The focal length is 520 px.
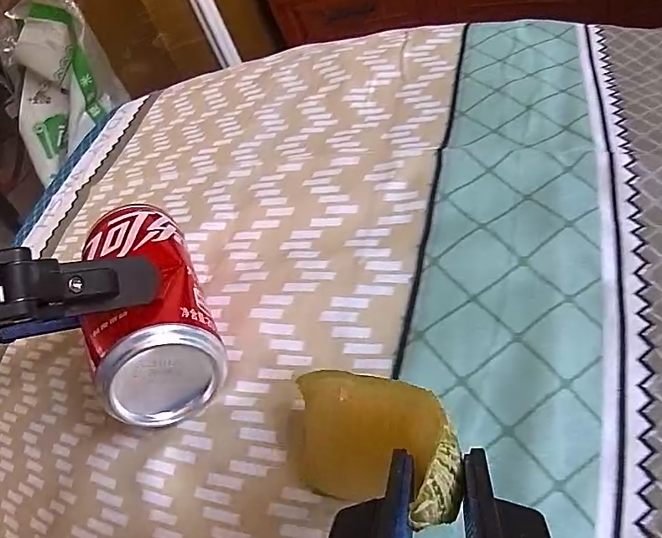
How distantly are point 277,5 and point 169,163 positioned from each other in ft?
3.47

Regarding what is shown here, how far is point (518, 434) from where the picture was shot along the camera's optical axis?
0.524 ft

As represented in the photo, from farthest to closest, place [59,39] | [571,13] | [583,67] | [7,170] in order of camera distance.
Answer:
[7,170] → [571,13] → [59,39] → [583,67]

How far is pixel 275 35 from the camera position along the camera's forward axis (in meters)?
1.36

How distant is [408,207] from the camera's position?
0.24 m

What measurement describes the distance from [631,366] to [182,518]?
0.18 m

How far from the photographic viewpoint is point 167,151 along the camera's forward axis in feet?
1.23

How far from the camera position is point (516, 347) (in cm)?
18.0

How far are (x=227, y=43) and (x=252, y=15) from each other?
203 millimetres

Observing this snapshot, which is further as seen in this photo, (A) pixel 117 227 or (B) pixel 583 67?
(B) pixel 583 67

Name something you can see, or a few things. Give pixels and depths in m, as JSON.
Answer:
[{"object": "yellow-green melon rind", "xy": [371, 444], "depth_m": 0.136}]

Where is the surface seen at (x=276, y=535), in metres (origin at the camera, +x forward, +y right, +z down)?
(0.168, -0.023, 0.094)

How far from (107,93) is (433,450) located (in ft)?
3.51

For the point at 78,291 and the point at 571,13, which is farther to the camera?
the point at 571,13

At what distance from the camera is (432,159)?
25.9 cm

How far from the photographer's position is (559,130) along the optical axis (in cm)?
24.4

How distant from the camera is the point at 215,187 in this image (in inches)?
12.25

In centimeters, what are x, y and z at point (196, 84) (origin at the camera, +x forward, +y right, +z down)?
(42.8, -12.3, -16.3)
